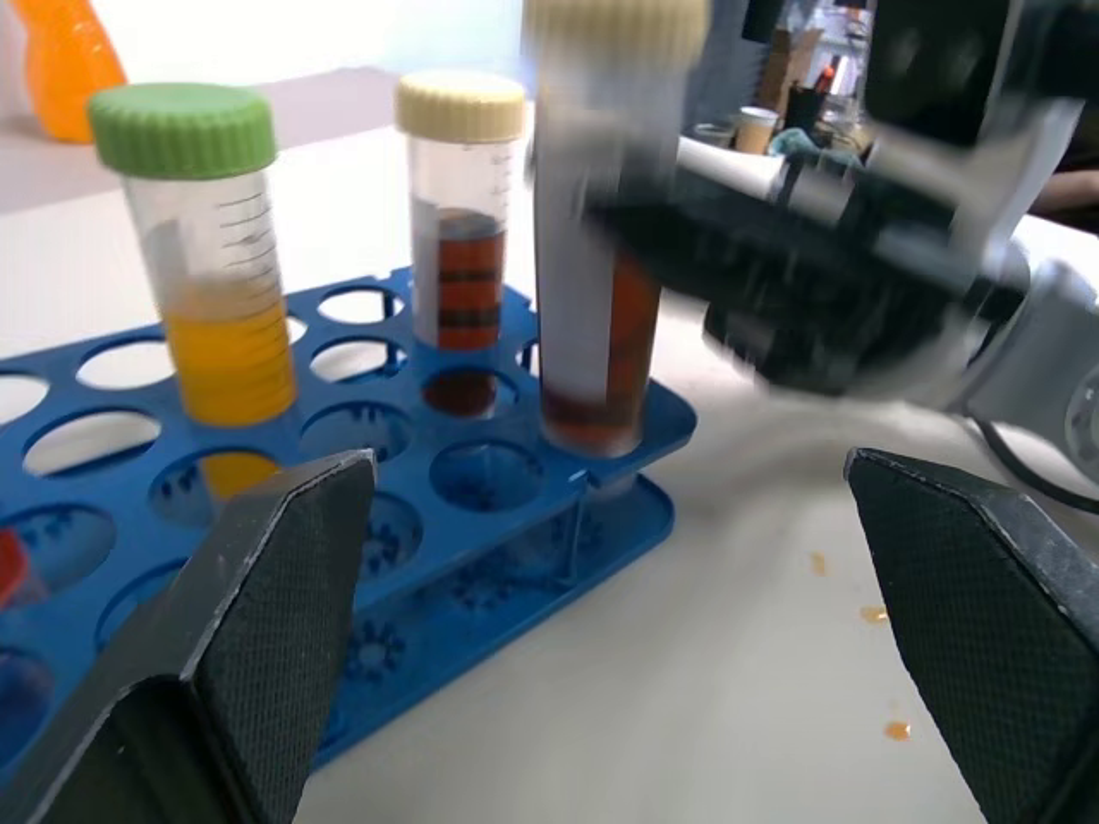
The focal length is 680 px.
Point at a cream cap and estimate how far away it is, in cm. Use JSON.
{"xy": [661, 33], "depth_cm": 12.6}
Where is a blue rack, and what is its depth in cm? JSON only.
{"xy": [493, 527], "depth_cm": 15.2}
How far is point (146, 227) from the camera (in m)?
0.142
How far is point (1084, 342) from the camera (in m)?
0.207
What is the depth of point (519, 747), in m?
0.157
